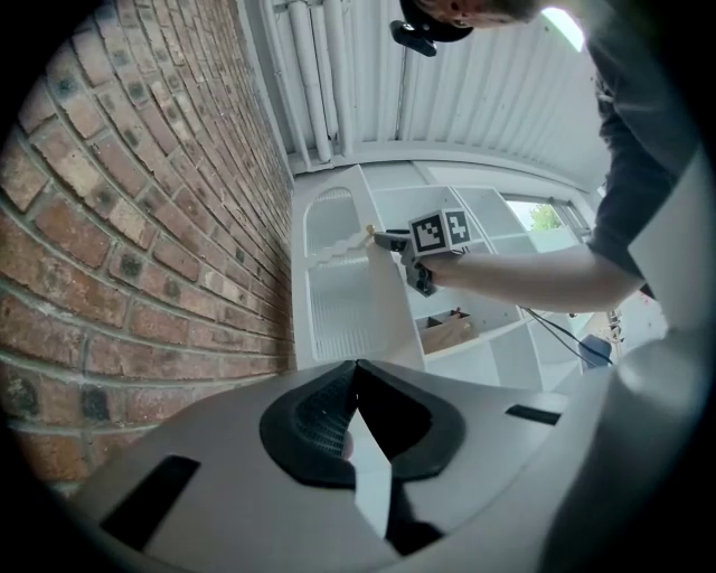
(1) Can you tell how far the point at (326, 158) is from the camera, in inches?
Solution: 37.9 in
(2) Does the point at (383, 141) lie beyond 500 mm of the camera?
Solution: Yes
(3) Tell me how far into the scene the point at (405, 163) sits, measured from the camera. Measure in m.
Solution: 1.307 m
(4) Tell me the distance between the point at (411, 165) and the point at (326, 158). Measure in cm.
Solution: 80.2 cm
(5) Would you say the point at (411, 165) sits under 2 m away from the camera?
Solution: Yes
